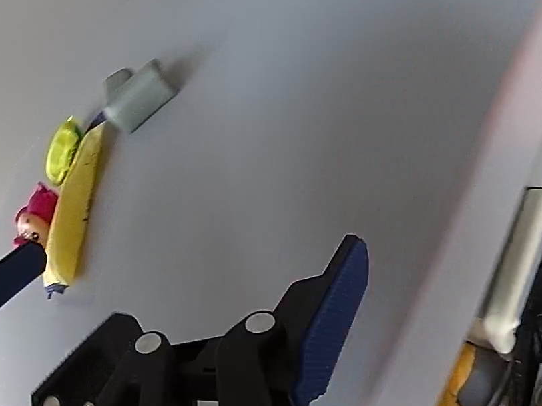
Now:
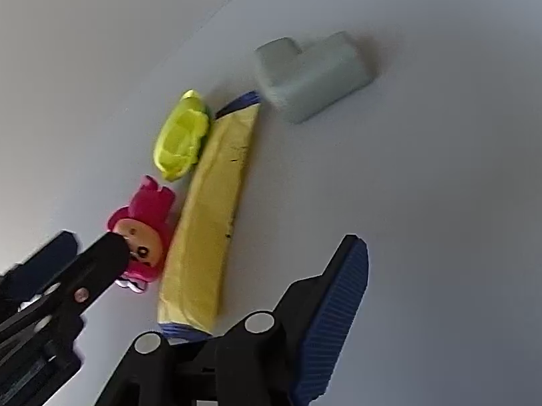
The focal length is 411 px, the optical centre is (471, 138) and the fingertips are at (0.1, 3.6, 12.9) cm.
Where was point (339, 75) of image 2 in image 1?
[147, 93]
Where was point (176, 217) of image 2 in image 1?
[61, 212]
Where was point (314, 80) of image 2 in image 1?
[130, 99]
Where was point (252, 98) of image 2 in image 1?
[102, 117]
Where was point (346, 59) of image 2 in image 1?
[151, 81]
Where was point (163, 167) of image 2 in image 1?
[51, 176]
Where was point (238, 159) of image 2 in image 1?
[90, 163]
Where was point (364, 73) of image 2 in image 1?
[167, 90]
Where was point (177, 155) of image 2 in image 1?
[59, 166]
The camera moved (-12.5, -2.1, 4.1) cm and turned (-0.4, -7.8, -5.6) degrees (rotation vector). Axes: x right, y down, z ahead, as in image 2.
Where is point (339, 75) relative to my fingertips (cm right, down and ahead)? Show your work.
Same point in image 1: (147, 93)
Lens distortion: too large to triangulate
Depth ~ 21.6 cm
Right of the camera ~ -7.3 cm
Down from the camera ~ -3.5 cm
Offset = (right, down, depth) - fingertips = (-7.3, -3.5, 21.6) - (0.1, 3.6, 12.9) = (-7.4, -7.1, 8.7) cm
Between the fingers? no
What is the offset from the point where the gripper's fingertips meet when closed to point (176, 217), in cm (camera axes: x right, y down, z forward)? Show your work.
Same point in image 1: (61, 212)
Lens distortion: large, but it has little effect on this depth
Corrected for the turn = (61, 212) rotated by (0.4, 7.8, 5.6) degrees = (156, 168)
Parallax in y = 168 - 217 = -49 px
Pixels from centre = 168 - 138 = 30 px
Depth = (focal length * move down - pixels from centre * move ahead) / parallax = (411 * (-2.1) - 30 * 4.1) / (-49) = (-863.1 - 123) / (-49) = -986.1 / (-49) = 20.1 cm
Right of the camera ~ -18.1 cm
Down from the camera ~ 4.9 cm
Offset = (right, down, depth) - fingertips = (-18.1, 4.9, 20.1) - (0.1, 3.6, 12.9) = (-18.2, 1.3, 7.2) cm
Between the fingers? no
